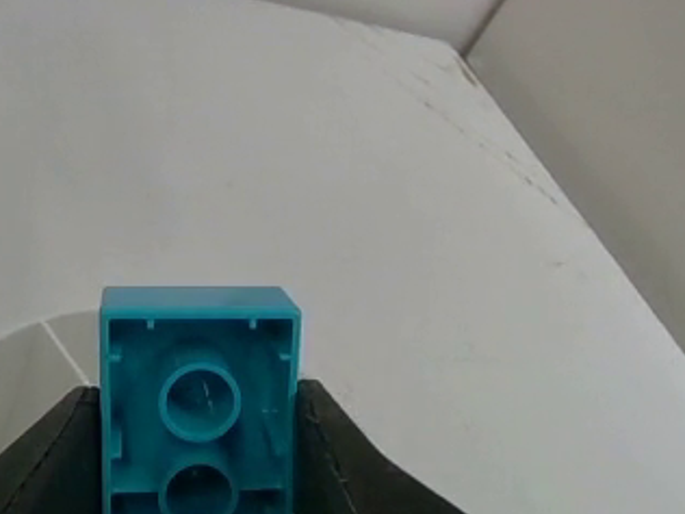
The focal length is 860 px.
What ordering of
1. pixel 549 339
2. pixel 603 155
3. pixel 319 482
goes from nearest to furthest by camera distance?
1. pixel 319 482
2. pixel 549 339
3. pixel 603 155

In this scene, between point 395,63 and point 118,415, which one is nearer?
point 118,415

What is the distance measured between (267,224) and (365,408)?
129 mm

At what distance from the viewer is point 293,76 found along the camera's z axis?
24.93 inches

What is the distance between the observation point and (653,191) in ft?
2.129

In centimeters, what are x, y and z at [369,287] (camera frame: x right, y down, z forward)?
(1.4, 1.7, 48.9)

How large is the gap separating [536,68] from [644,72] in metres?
0.111

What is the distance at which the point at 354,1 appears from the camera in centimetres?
75.8

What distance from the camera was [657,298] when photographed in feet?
2.086

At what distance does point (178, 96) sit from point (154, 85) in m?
0.017

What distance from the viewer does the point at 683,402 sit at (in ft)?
1.794

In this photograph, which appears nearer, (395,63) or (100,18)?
(100,18)

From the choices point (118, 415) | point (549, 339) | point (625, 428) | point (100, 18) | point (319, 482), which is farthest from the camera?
point (100, 18)

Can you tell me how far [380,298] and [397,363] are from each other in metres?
0.047

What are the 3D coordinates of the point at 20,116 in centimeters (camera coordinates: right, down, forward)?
(-17.9, -7.9, 46.1)

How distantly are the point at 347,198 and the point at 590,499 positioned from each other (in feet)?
0.738

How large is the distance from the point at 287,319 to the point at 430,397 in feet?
1.041

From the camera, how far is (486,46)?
0.812m

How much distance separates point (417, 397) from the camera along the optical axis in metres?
0.441

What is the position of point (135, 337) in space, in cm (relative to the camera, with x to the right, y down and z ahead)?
(-3.3, 1.3, 13.5)

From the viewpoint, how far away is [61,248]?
403 millimetres

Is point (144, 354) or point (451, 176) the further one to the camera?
point (451, 176)

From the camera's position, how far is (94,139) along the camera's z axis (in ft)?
1.562
